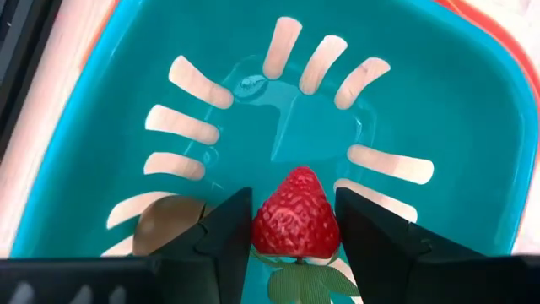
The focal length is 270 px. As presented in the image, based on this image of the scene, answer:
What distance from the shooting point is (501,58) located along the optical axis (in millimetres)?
100

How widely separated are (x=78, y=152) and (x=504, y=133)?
0.519 feet

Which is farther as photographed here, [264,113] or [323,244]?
[264,113]

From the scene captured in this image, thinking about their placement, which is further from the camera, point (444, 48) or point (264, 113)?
point (264, 113)

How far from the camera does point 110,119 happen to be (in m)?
0.105

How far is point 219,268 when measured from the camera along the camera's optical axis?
0.201 feet

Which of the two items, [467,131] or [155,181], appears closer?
[467,131]

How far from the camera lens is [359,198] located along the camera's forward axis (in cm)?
9.3

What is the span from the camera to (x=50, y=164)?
87 mm

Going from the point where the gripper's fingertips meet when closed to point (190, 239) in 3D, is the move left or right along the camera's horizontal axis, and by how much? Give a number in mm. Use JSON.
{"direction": "left", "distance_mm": 30}

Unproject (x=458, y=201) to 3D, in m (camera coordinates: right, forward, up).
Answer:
(0.083, 0.120, -0.021)

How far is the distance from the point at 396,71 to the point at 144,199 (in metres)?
0.153

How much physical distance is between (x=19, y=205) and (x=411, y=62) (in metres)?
0.247

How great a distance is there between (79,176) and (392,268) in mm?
111

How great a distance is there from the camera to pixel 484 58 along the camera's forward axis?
0.334ft

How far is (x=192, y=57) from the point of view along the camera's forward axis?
13.6 centimetres

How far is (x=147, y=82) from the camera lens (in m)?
0.116

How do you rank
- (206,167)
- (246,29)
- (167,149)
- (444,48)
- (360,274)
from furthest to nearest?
(206,167) > (167,149) > (246,29) > (444,48) > (360,274)

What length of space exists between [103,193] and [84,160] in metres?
0.028

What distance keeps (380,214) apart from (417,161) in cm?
8.3

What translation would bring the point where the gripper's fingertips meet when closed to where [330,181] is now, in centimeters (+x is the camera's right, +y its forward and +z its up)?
(3.0, 8.1, 0.0)

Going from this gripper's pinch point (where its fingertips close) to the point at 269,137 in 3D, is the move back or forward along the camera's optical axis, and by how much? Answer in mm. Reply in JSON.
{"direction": "forward", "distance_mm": 77}

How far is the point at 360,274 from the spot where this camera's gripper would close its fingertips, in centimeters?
3.5

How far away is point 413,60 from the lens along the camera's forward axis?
4.84 inches

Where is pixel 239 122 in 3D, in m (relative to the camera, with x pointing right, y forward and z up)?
(-0.022, 0.183, 0.022)

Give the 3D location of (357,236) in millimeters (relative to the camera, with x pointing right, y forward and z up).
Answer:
(27, 86, -26)

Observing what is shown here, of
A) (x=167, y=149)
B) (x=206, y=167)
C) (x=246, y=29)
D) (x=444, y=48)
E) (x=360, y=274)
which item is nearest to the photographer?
(x=360, y=274)
